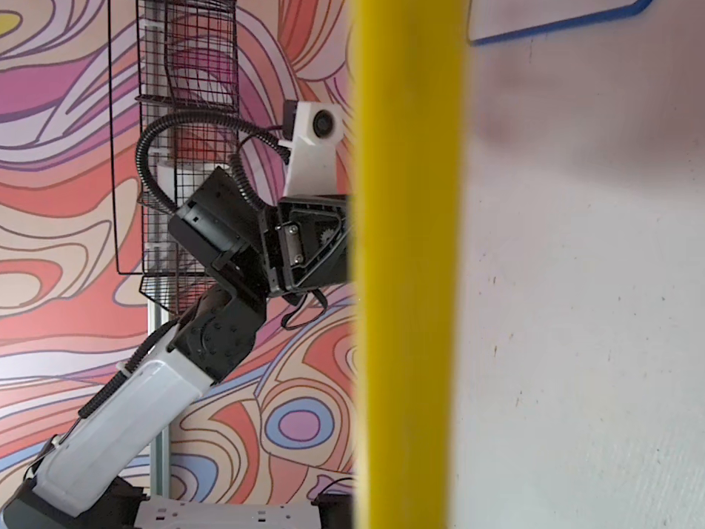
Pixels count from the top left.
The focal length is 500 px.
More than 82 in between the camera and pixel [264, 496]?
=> No.
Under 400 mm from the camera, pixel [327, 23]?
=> No.
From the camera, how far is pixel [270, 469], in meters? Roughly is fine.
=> 0.92 m or so.
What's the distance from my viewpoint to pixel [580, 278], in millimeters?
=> Close to 353 mm.
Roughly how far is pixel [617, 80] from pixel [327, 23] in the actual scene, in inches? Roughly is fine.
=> That's roughly 20 in.
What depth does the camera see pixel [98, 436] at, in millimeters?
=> Looks like 489 mm.
